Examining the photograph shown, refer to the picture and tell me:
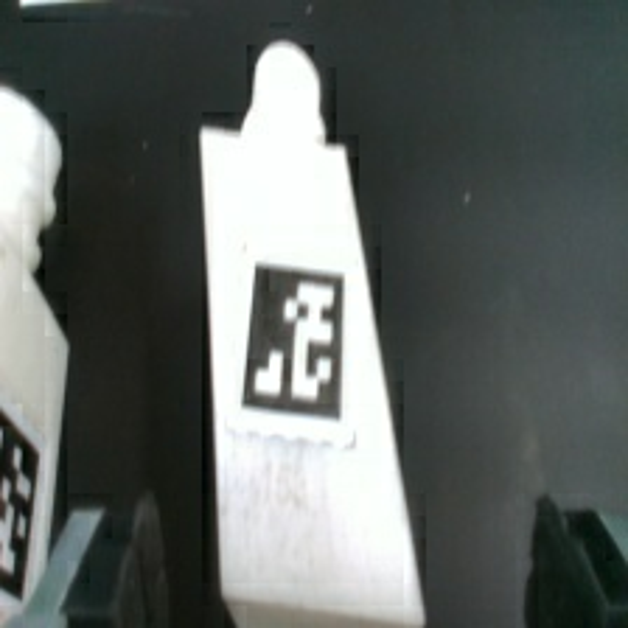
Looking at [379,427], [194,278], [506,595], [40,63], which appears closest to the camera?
[379,427]

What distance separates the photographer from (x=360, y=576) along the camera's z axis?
7.8cm

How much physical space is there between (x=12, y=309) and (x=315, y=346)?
6.8 cm

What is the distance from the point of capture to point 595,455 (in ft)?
0.403

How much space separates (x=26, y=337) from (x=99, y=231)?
4.1 centimetres

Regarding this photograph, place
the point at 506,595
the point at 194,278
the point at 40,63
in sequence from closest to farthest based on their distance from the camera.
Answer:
the point at 506,595, the point at 194,278, the point at 40,63

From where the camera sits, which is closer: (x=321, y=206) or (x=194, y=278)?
(x=321, y=206)

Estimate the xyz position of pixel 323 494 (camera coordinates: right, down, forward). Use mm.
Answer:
(1, 19, 82)

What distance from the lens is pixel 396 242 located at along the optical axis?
14.3 cm

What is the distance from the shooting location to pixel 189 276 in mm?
136

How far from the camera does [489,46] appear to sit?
0.560 feet

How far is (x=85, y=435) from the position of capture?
0.120m

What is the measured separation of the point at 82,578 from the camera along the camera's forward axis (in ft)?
0.223

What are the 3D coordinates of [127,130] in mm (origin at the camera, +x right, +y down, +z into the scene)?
(-66, -35, 153)

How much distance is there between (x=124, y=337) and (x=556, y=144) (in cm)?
14.8

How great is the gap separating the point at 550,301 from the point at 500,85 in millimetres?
53

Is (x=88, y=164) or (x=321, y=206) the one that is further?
(x=88, y=164)

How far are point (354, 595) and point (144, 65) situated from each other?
135 millimetres

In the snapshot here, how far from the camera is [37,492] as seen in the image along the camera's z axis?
0.105 metres

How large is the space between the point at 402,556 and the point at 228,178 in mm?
61

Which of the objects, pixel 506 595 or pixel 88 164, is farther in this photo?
pixel 88 164

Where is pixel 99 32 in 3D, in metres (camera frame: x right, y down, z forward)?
(-0.082, -0.059, 0.167)

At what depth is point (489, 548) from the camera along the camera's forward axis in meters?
0.115
